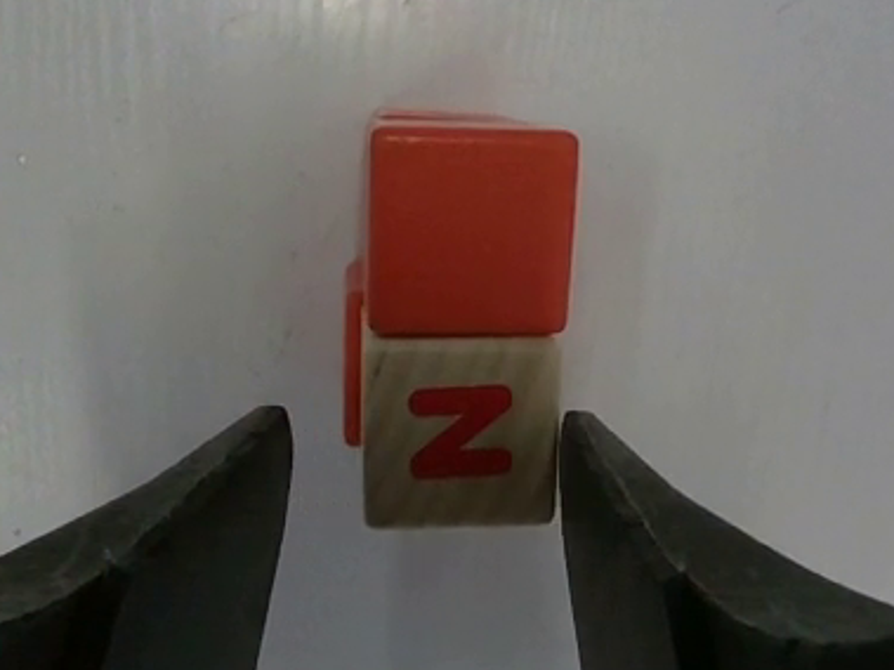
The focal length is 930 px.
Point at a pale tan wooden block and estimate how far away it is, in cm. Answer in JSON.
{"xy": [461, 411], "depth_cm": 13.7}
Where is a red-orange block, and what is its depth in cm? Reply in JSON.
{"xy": [470, 199], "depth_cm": 13.0}
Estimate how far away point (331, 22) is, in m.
0.18
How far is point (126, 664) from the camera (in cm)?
7.6
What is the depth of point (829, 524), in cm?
21.8
